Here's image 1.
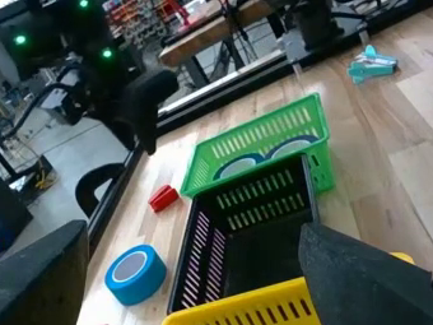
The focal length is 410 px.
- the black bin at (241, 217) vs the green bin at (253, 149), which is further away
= green bin
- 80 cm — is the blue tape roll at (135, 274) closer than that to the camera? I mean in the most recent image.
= Yes
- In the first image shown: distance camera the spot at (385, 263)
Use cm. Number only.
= 8
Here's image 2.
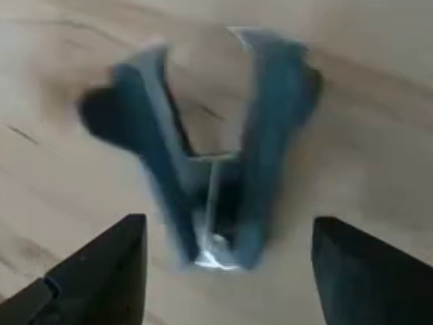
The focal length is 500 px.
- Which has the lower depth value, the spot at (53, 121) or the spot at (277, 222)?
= spot at (277, 222)
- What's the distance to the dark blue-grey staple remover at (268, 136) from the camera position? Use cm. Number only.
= 12
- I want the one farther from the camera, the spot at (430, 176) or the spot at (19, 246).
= spot at (19, 246)
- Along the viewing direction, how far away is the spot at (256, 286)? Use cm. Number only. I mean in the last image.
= 12
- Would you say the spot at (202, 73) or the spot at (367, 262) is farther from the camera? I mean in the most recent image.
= spot at (202, 73)
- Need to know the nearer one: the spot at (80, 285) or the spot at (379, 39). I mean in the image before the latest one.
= spot at (80, 285)
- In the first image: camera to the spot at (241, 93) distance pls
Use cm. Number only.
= 77
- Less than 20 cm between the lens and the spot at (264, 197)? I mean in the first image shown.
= No
